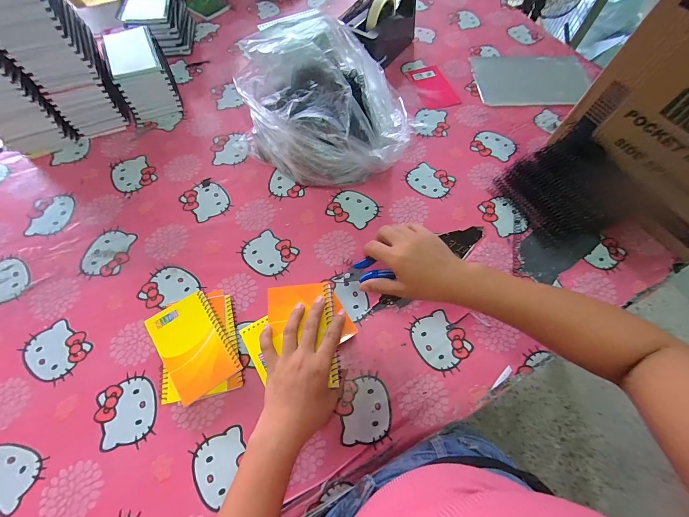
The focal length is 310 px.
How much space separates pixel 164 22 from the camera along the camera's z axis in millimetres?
637

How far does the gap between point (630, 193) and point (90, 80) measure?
92.4 centimetres

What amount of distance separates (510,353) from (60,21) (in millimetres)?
824

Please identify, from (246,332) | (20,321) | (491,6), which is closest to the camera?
(246,332)

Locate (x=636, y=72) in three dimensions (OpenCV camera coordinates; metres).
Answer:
(0.417, -0.266, 0.436)

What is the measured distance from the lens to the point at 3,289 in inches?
18.33

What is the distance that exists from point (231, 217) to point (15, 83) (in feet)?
1.220

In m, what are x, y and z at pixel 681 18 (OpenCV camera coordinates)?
(0.419, -0.298, 0.379)

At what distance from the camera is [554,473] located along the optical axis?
43.50 inches

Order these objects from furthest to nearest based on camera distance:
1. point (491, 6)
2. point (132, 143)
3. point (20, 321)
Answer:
point (491, 6) → point (132, 143) → point (20, 321)

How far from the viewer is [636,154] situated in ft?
1.577

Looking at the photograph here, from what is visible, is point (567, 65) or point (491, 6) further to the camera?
point (491, 6)

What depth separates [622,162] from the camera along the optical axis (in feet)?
1.652

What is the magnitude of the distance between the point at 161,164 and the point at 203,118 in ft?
0.446

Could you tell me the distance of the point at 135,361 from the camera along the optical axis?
1.387 feet

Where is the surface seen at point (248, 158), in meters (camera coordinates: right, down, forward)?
(-0.182, -0.190, 0.580)

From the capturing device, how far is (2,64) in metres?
0.447

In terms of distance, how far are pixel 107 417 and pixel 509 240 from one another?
64.0 centimetres

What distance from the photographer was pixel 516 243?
508 millimetres

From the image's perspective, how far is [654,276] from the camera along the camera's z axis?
0.489m

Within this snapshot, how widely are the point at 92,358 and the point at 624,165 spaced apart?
0.867m

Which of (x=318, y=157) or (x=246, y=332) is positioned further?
(x=318, y=157)

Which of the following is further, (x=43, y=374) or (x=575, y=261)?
(x=575, y=261)
